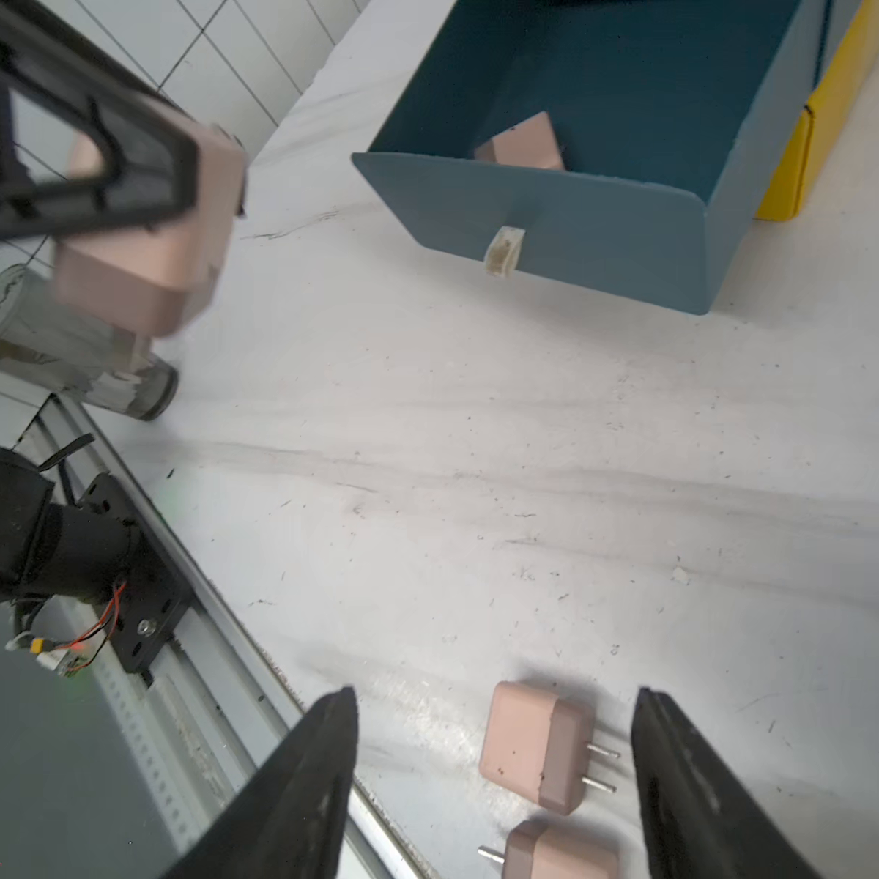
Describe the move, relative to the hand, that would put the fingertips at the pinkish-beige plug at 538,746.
1.9 cm right, 12.7 cm down, 7.9 cm forward
